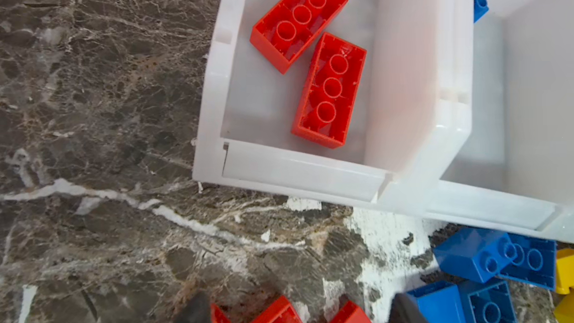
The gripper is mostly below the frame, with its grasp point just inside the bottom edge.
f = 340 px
(1) Hey, is the hand aimed at the red lego near <298, 17> to within about 0.03 metres?
A) No
B) Yes
Solution: A
(2) i need the depth for the studded blue brick near <438, 297>
A) 0.12 metres
B) 0.22 metres
Solution: B
(3) The blue lego near <475, 253>, relative to the gripper: left side or right side?
A) right
B) left
Solution: A
(4) Check: the studded blue brick near <438, 297> lies to the left of the end effector?
A) No
B) Yes
Solution: A
